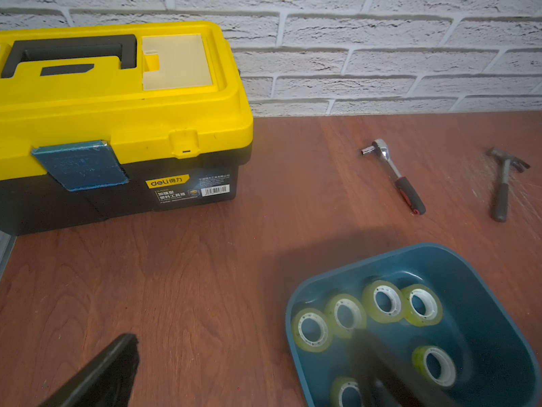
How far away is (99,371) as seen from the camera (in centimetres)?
6.2

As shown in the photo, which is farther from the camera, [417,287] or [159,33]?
[417,287]

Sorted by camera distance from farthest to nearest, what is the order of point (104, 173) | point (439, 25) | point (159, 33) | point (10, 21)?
point (439, 25)
point (10, 21)
point (159, 33)
point (104, 173)

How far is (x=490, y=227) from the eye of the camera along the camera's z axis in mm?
425

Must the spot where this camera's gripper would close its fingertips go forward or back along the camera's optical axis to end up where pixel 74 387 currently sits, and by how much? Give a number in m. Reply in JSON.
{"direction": "back", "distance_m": 0.038}

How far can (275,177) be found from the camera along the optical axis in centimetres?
41.6

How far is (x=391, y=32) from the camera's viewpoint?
1.399 ft

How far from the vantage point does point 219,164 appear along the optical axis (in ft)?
0.879

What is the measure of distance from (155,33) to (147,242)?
25.6cm

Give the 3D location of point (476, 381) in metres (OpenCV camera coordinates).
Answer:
(0.236, 0.193, 0.287)

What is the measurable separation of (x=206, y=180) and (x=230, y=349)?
205 millimetres

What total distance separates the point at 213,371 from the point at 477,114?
2.407 ft

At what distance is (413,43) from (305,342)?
0.507 meters

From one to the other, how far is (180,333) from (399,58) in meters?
0.577

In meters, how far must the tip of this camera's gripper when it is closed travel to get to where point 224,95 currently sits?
0.199

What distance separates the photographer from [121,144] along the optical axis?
0.208 m

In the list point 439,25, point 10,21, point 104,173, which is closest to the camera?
point 104,173

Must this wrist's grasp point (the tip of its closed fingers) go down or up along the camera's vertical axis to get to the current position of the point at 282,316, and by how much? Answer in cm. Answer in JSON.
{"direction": "down", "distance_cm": 8.8}

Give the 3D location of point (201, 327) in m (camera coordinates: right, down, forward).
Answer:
(-0.091, 0.149, 0.282)

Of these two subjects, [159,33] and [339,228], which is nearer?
[159,33]

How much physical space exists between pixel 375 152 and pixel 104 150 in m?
0.452

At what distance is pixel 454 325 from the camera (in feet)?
1.055

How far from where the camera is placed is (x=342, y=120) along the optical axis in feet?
1.672

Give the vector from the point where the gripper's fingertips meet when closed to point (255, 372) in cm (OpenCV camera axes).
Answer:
(-1.0, 13.7, 17.6)

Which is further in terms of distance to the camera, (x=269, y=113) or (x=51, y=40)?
(x=269, y=113)

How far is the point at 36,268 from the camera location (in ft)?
0.922

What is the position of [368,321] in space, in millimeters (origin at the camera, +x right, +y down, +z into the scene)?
(127, 146, 314)
